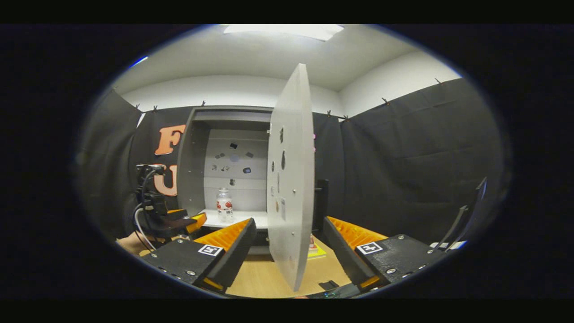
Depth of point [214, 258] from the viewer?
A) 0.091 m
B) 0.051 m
B) 0.051 m

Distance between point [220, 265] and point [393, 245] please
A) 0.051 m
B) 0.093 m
B) 0.093 m

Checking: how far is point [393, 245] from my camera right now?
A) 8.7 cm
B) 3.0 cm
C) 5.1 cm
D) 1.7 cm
C) 5.1 cm

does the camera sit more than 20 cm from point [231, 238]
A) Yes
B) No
B) No

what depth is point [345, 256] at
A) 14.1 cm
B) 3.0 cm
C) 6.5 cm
C) 6.5 cm

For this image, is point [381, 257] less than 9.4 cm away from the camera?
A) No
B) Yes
B) Yes

